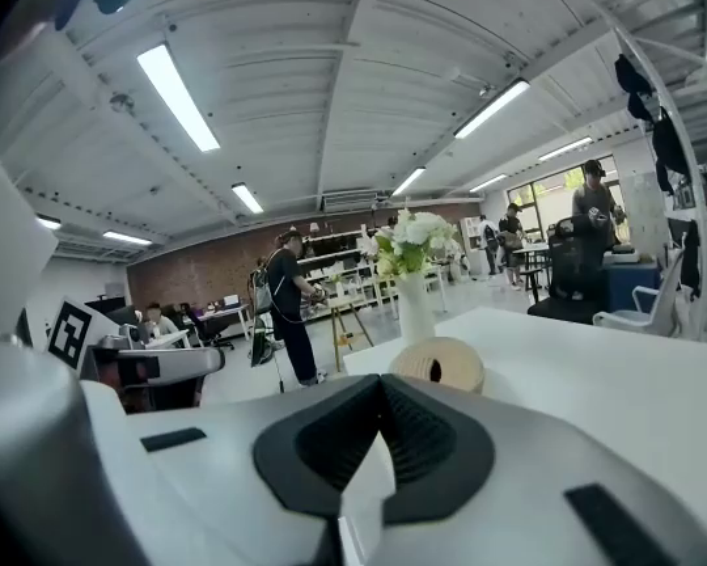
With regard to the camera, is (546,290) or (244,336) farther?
(244,336)

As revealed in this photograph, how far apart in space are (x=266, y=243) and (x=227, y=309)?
186.3 centimetres

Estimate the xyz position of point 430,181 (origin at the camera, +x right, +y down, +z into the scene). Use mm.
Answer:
(1926, -2642, 4506)

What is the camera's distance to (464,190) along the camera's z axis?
4.456 m

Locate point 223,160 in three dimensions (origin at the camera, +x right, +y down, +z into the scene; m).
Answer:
(-1.916, -1.721, 2.349)

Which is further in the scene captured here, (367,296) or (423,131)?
(367,296)

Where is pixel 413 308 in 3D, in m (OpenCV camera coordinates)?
(0.145, 0.063, 0.466)

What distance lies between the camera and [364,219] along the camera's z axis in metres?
5.024

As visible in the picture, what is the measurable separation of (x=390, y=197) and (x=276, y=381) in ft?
15.053

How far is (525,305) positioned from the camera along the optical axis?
224.5cm

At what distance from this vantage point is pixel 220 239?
4595 mm

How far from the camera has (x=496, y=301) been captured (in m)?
2.753

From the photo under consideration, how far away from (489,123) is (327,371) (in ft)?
14.096

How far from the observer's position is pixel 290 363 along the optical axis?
263.6 cm

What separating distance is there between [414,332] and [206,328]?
4.684 metres

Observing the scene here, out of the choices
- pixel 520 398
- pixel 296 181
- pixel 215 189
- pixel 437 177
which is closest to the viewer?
pixel 520 398

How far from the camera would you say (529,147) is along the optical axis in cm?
248.3

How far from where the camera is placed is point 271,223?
4745mm

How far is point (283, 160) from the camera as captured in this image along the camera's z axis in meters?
2.815

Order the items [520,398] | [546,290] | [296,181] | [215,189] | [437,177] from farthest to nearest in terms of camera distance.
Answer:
[437,177] → [296,181] → [215,189] → [546,290] → [520,398]

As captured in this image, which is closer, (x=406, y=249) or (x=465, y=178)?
(x=406, y=249)

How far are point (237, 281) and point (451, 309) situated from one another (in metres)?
4.820

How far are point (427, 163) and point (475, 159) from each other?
134.7cm
